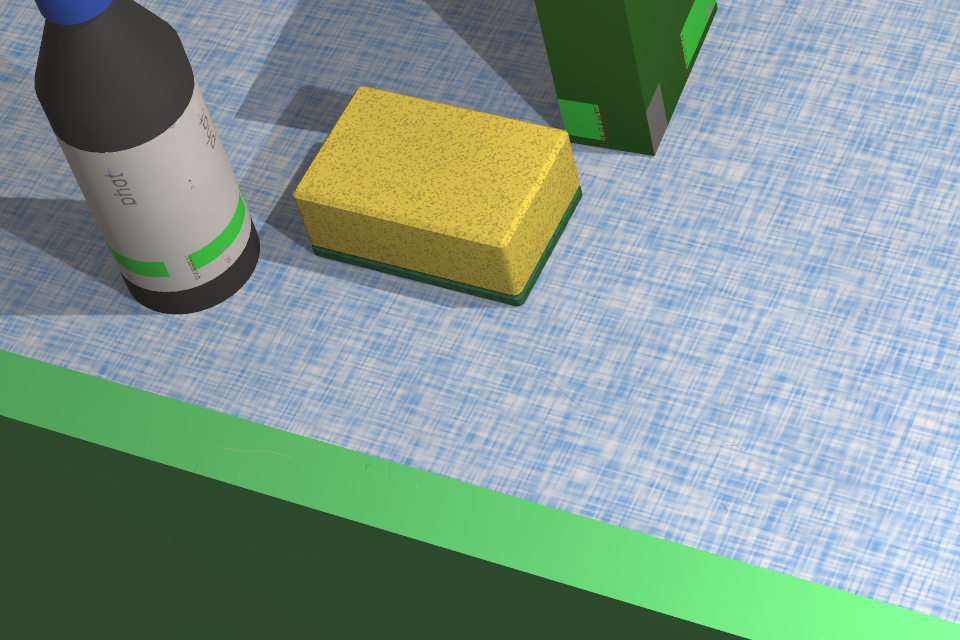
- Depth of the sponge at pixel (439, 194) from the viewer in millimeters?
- 984 mm
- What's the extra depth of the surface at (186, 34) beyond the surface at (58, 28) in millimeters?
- 204 mm
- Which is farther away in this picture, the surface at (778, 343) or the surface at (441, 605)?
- the surface at (778, 343)
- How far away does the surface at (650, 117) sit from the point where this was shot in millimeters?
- 1014 mm
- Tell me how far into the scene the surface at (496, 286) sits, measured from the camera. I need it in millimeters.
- 987 mm
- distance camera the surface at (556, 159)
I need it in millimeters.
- 988 mm
